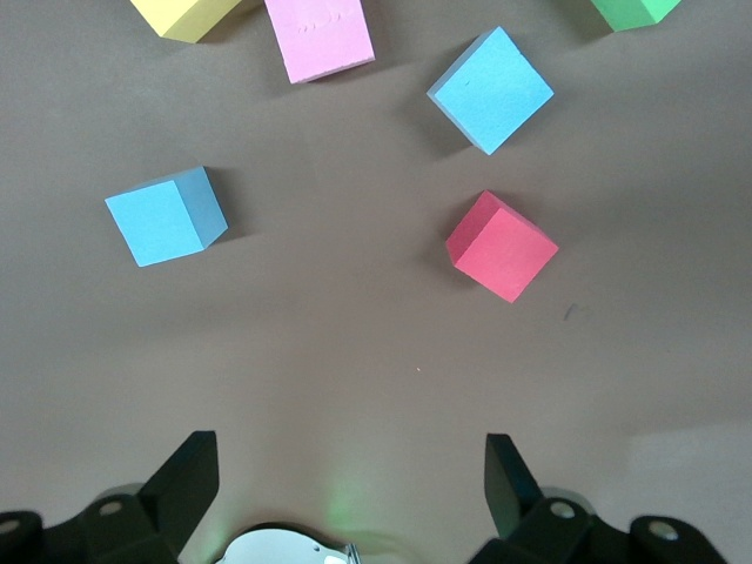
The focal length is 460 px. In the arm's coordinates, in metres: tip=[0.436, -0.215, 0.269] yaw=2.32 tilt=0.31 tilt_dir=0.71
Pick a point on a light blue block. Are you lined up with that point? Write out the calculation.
Light blue block: at (489, 93)
Going straight down, the gripper lands at: (371, 238)
Error right in the picture ~ 0.086 m
Error up in the picture ~ 0.122 m
Picture right, in the arm's axes = (cos(yaw), sin(yaw)) = (cos(2.32), sin(2.32)) = (-0.681, 0.732)
Picture up, in the arm's axes = (-sin(yaw), cos(yaw)) = (-0.732, -0.681)
Move = error right * picture right + error up * picture up = 0.086 * (-0.681, 0.732) + 0.122 * (-0.732, -0.681) = (-0.148, -0.020) m
Goal = tip + move = (0.436, -0.215) + (-0.148, -0.020) = (0.288, -0.235) m
Distance to move = sqrt((-0.148)**2 + (-0.020)**2) = 0.149 m
Lined up (within 0.02 m)? 0.149 >= 0.02, so no
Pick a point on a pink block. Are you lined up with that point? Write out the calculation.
Pink block: at (495, 246)
Going straight down, the gripper lands at: (371, 238)
Error right in the picture ~ 0.100 m
Error up in the picture ~ 0.009 m
Picture right, in the arm's axes = (cos(yaw), sin(yaw)) = (cos(2.32), sin(2.32)) = (-0.681, 0.732)
Picture up, in the arm's axes = (-sin(yaw), cos(yaw)) = (-0.732, -0.681)
Move = error right * picture right + error up * picture up = 0.100 * (-0.681, 0.732) + 0.009 * (-0.732, -0.681) = (-0.075, 0.067) m
Goal = tip + move = (0.436, -0.215) + (-0.075, 0.067) = (0.361, -0.148) m
Distance to move = sqrt((-0.075)**2 + 0.067**2) = 0.101 m
Lined up (within 0.02 m)? 0.101 >= 0.02, so no
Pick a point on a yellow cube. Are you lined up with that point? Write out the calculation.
Yellow cube: at (183, 20)
Going straight down, the gripper lands at: (371, 238)
Error right in the picture ~ -0.122 m
Error up in the picture ~ 0.171 m
Picture right, in the arm's axes = (cos(yaw), sin(yaw)) = (cos(2.32), sin(2.32)) = (-0.681, 0.732)
Picture up, in the arm's axes = (-sin(yaw), cos(yaw)) = (-0.732, -0.681)
Move = error right * picture right + error up * picture up = -0.122 * (-0.681, 0.732) + 0.171 * (-0.732, -0.681) = (-0.042, -0.206) m
Goal = tip + move = (0.436, -0.215) + (-0.042, -0.206) = (0.394, -0.421) m
Distance to move = sqrt((-0.042)**2 + (-0.206)**2) = 0.210 m
Lined up (within 0.02 m)? 0.210 >= 0.02, so no
